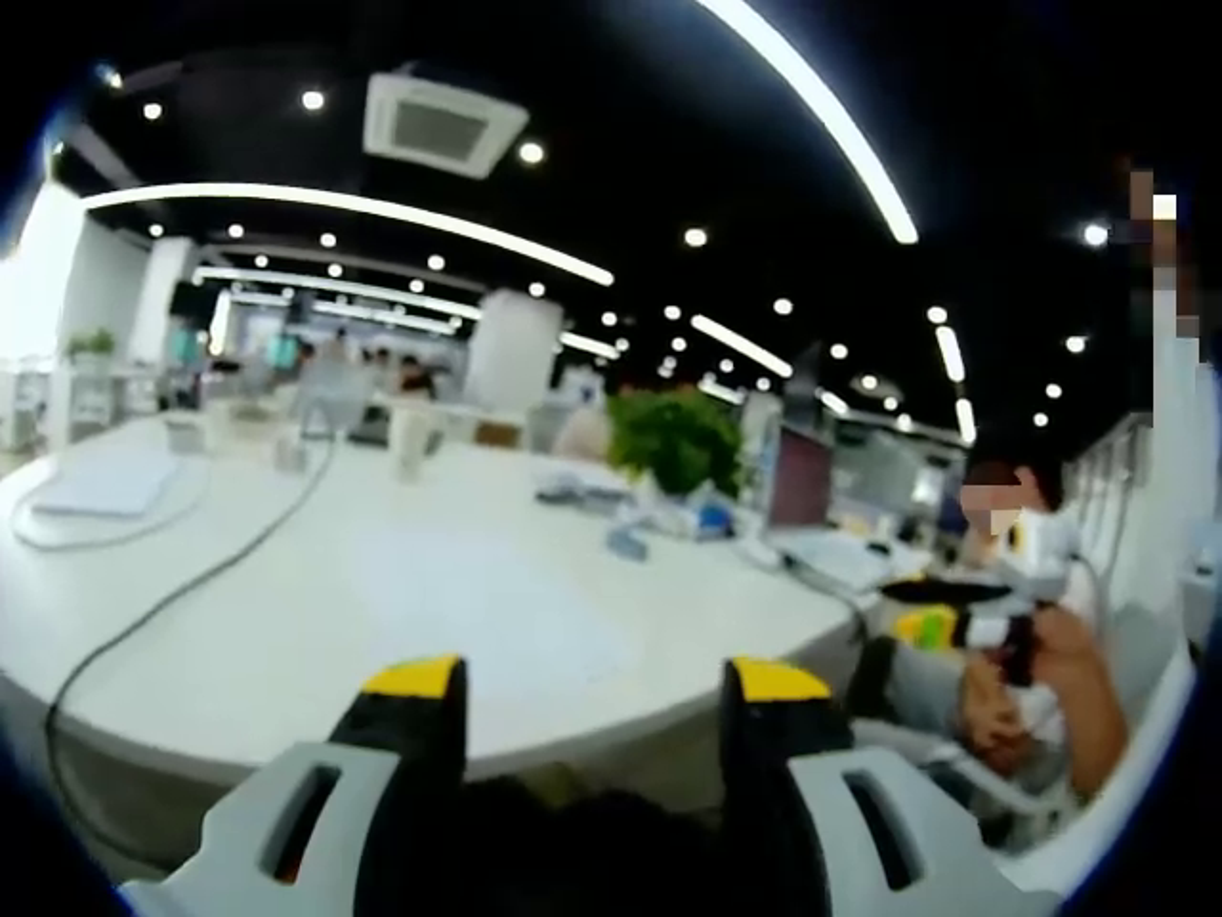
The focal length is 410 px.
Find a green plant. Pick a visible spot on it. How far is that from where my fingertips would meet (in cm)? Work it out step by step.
Where the fingertips would meet: at (598, 634), depth: about 12.4 cm
Green plant: at (680, 438), depth: about 77.9 cm
Ahead = object depth - fingertip depth = 77.9 - 12.4 = 65.5 cm
Right of the fingertips: about 14.7 cm
Down from the fingertips: about -12.5 cm
Total distance = sqrt(ahead^2 + right^2 + down^2) = sqrt(65.5^2 + 14.7^2 + (-12.5)^2) = 68.3 cm
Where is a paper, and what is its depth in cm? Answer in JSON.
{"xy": [464, 593], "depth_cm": 36.7}
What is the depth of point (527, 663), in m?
0.28
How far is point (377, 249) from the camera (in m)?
4.47
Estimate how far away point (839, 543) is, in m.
0.96
